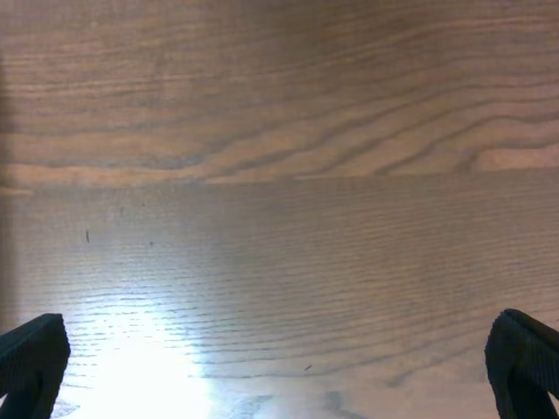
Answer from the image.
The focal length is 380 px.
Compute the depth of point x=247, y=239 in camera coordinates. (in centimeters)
31.1

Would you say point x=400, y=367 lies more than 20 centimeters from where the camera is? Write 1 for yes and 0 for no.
1

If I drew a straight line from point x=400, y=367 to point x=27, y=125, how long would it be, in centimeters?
37.0

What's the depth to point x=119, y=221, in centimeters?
30.0

